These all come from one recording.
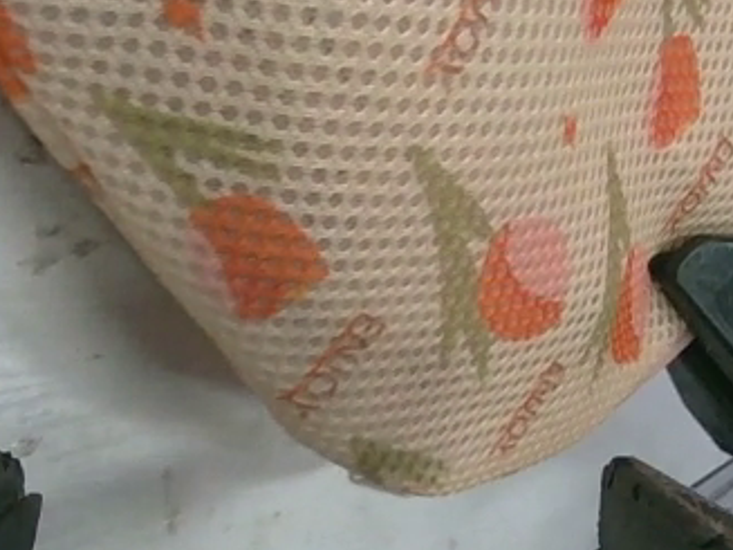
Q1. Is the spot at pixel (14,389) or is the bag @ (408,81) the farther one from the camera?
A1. the spot at pixel (14,389)

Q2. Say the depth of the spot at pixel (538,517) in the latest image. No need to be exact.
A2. approx. 35cm

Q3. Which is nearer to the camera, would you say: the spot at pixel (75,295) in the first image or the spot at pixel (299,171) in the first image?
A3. the spot at pixel (299,171) in the first image

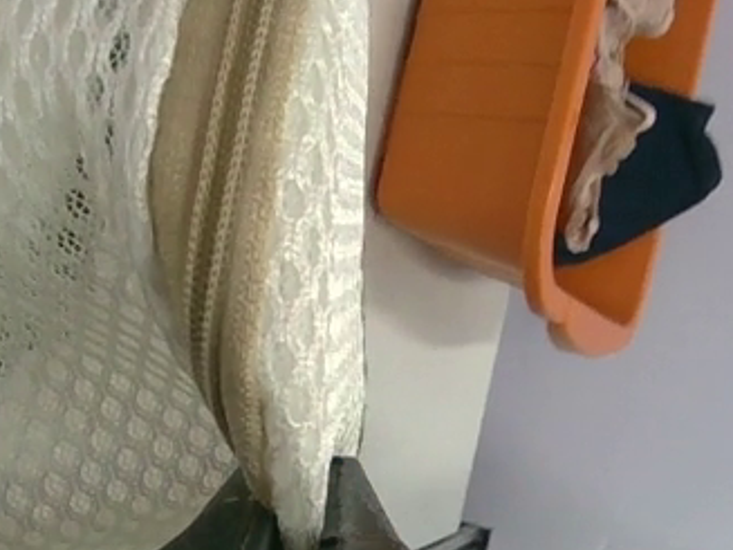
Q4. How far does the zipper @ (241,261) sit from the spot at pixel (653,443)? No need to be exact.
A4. approx. 68cm

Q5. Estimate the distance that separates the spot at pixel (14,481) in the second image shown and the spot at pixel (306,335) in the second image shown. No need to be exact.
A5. approx. 6cm

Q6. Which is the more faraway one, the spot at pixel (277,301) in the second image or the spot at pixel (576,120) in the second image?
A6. the spot at pixel (576,120) in the second image

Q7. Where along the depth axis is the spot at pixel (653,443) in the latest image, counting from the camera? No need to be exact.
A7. approx. 74cm

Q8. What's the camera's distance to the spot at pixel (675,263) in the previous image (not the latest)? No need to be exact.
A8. approx. 20cm

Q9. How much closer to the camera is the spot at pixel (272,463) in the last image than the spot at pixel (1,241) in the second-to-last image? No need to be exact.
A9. 3cm

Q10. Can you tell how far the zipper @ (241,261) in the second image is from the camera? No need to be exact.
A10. approx. 12cm

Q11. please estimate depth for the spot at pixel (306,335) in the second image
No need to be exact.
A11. approx. 12cm

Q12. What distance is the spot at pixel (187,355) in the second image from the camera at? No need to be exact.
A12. approx. 13cm

